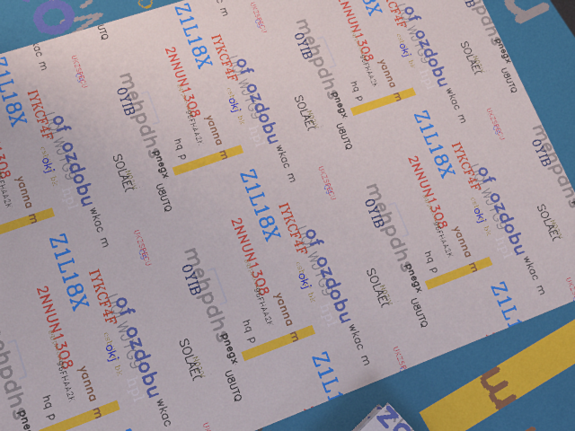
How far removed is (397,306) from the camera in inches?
14.90

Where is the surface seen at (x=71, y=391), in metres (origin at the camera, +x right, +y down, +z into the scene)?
(-0.095, 0.078, 0.353)

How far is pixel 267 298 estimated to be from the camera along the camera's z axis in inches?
14.67

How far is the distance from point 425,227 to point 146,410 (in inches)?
6.15

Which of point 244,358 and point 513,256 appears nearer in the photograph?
point 244,358

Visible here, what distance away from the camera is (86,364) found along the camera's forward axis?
356 millimetres

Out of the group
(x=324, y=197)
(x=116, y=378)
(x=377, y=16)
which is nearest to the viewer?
(x=116, y=378)

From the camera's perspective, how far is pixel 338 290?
1.238 feet

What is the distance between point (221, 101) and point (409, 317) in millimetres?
138

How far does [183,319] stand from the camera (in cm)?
36.6

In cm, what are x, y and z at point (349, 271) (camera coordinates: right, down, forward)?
(3.0, 2.7, 38.0)

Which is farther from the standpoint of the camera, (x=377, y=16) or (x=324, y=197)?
(x=377, y=16)

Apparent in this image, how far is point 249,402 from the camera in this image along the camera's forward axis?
360mm

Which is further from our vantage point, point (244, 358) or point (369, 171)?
point (369, 171)

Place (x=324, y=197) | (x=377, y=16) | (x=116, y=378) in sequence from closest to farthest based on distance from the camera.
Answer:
(x=116, y=378) < (x=324, y=197) < (x=377, y=16)

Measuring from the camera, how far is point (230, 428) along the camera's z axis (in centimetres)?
35.6

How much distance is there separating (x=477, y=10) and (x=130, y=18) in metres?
0.180

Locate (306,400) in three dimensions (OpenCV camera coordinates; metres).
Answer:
(0.009, 0.084, 0.363)

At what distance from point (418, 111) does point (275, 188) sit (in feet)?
0.275

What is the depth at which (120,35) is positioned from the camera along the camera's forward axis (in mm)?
398

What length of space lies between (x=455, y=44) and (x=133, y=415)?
0.800ft

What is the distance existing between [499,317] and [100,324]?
0.611 ft

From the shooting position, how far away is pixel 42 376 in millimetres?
353
